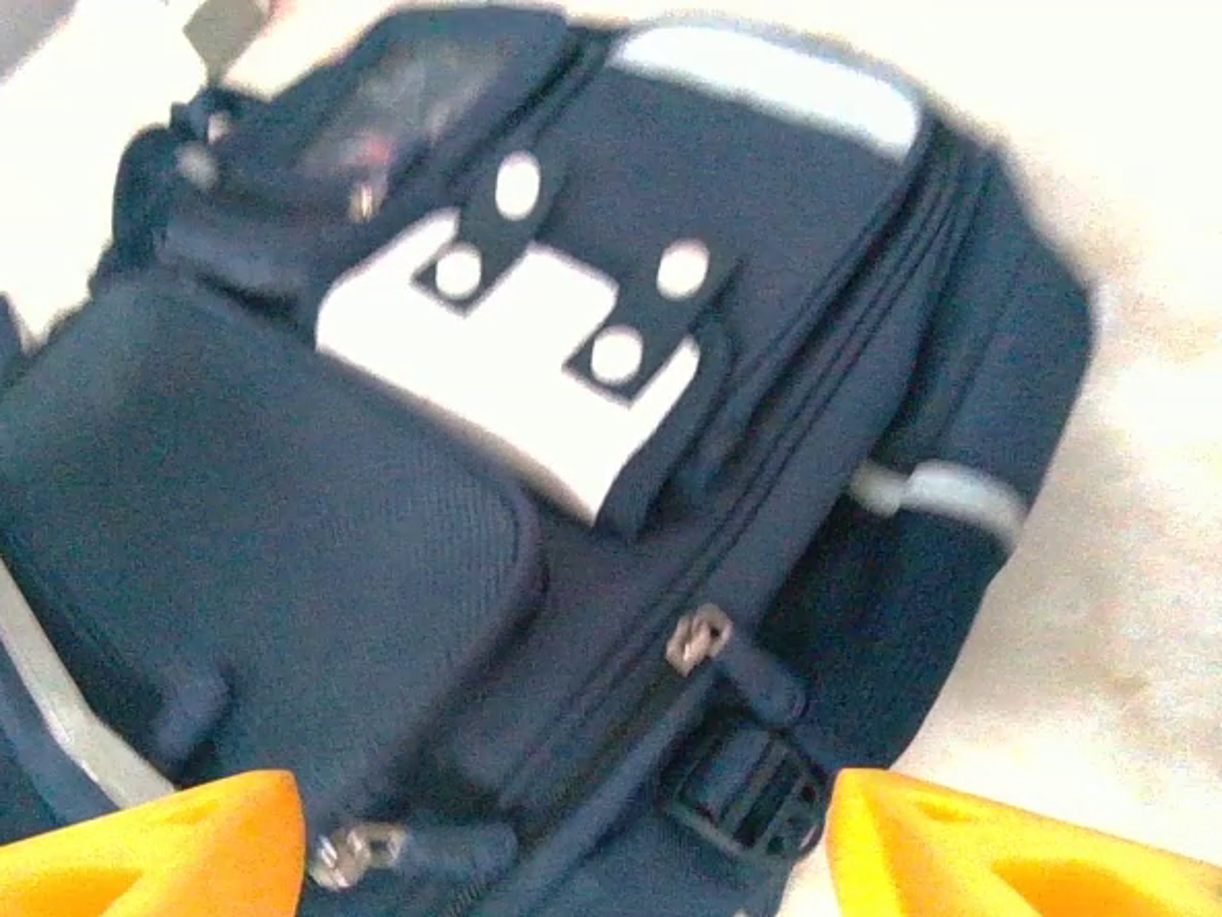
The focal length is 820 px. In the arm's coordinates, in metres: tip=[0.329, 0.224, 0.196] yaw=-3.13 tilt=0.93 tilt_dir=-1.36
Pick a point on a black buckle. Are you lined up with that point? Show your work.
Black buckle: at (748, 794)
Going straight down, the gripper lands at: (692, 858)
Gap right in the picture: about 0.016 m
Gap up in the picture: about 0.015 m
Picture right, in the arm's axes = (cos(yaw), sin(yaw)) = (cos(-3.13), sin(-3.13)) = (-1.000, -0.012)
Picture up, in the arm's axes = (-sin(yaw), cos(yaw)) = (0.012, -1.000)
Move = gap right * picture right + gap up * picture up = 0.016 * (-1.000, -0.012) + 0.015 * (0.012, -1.000) = (-0.016, -0.015) m
Goal = tip + move = (0.329, 0.224) + (-0.016, -0.015) = (0.313, 0.209) m
Distance to move = sqrt((-0.016)^2 + (-0.015)^2) = 0.022 m
Lined up (within 0.02 m)? 0.022 >= 0.02, so no
